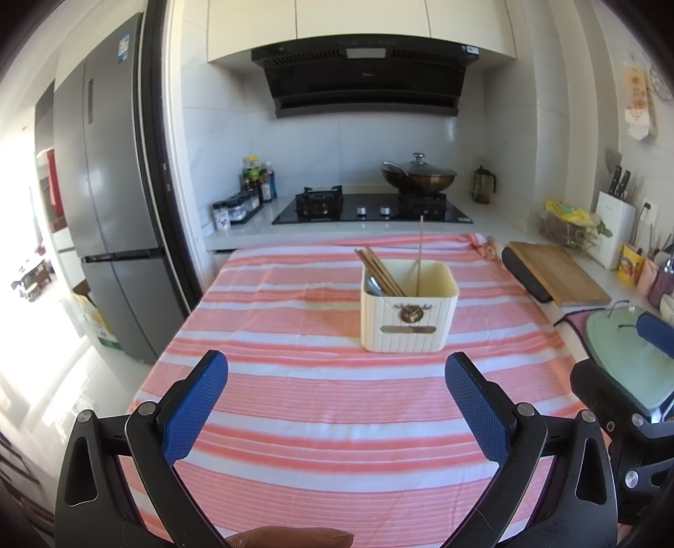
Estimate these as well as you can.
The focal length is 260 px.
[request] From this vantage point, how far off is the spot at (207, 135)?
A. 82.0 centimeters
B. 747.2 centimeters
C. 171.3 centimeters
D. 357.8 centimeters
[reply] A
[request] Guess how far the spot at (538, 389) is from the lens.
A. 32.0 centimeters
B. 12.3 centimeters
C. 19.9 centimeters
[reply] A
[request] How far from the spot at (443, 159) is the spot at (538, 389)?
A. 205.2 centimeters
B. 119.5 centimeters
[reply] B
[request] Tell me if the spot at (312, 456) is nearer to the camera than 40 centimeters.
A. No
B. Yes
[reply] B
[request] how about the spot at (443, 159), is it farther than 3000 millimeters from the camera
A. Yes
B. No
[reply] B
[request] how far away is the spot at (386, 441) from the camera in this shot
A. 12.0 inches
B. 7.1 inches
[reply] A
